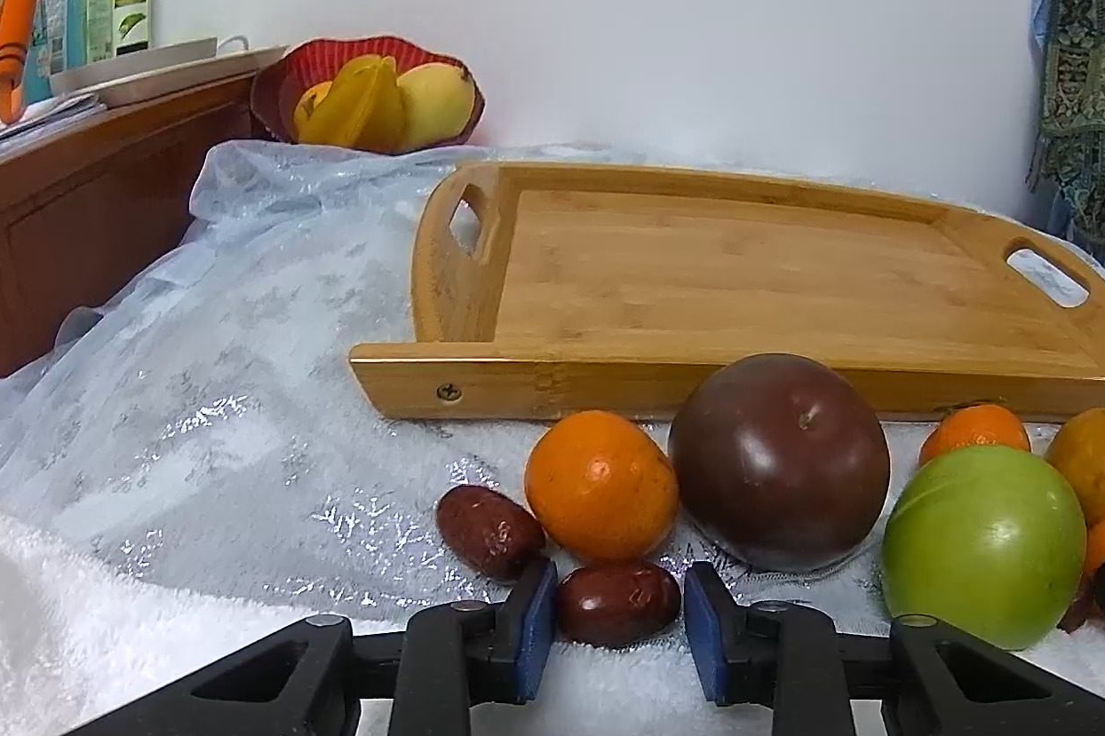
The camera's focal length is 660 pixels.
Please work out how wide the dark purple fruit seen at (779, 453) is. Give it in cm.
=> around 6 centimetres
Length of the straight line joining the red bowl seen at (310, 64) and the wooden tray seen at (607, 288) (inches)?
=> around 19 inches
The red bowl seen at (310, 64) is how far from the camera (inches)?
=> around 21 inches
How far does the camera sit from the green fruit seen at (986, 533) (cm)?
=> around 14 centimetres
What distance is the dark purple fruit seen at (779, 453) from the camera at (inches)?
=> around 6 inches
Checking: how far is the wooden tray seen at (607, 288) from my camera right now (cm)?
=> around 29 centimetres
